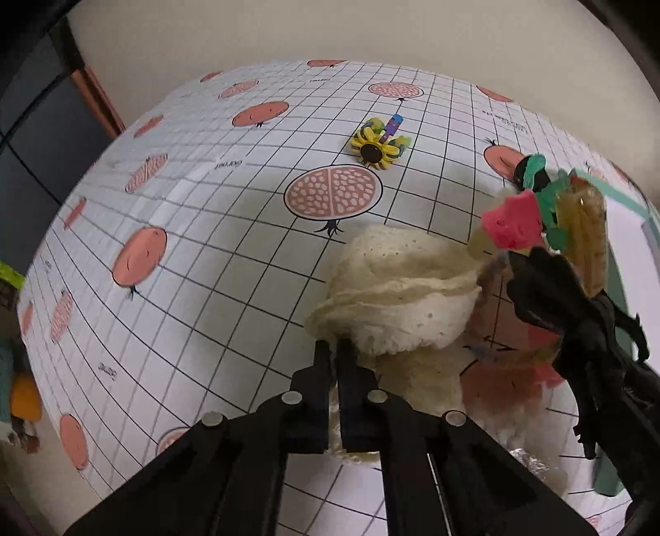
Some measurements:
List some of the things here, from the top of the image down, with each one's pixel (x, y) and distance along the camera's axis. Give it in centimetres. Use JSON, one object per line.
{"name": "yellow sunflower hair clip", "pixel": [370, 142], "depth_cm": 15.9}
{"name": "pink plastic object", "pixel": [516, 224], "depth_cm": 9.1}

